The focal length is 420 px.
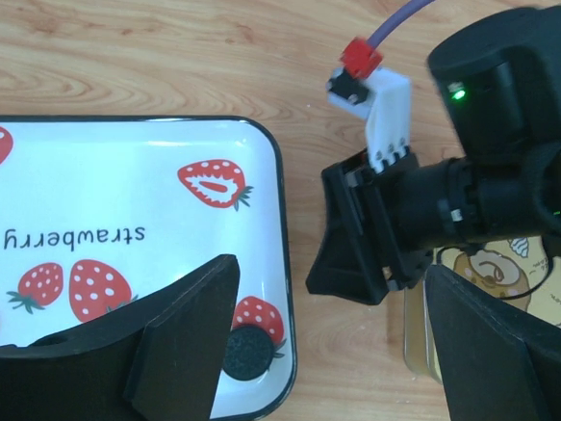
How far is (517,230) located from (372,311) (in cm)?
19.1

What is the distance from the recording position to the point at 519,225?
8.52 inches

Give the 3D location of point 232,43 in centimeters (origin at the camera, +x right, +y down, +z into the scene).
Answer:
(-4.7, -16.8, 43.2)

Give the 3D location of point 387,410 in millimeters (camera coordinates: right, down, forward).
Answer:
(98, 183, 366)

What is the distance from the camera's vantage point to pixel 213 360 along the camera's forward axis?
12.5cm

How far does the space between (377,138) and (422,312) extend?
17.4cm

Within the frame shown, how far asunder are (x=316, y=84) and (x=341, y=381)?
0.958ft

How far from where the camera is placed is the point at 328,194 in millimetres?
280

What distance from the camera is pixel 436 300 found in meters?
0.130

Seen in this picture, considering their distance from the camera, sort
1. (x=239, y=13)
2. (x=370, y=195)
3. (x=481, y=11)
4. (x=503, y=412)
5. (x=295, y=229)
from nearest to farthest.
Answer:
(x=503, y=412) < (x=370, y=195) < (x=295, y=229) < (x=239, y=13) < (x=481, y=11)

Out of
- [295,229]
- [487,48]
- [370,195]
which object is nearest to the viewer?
[487,48]

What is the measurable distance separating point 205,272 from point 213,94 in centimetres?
32.0

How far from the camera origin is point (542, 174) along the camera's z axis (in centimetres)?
17.8

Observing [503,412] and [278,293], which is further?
[278,293]

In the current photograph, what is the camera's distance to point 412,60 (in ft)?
1.477

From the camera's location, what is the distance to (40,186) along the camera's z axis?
38.0 centimetres

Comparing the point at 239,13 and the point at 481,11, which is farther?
the point at 481,11

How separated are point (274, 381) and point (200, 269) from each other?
253mm

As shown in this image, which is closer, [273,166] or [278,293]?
[278,293]

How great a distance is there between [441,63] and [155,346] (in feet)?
0.578

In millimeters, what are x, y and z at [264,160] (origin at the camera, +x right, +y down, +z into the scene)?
(-14, -48, 405)

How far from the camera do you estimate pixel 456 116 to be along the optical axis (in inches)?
7.82

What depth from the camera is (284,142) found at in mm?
414
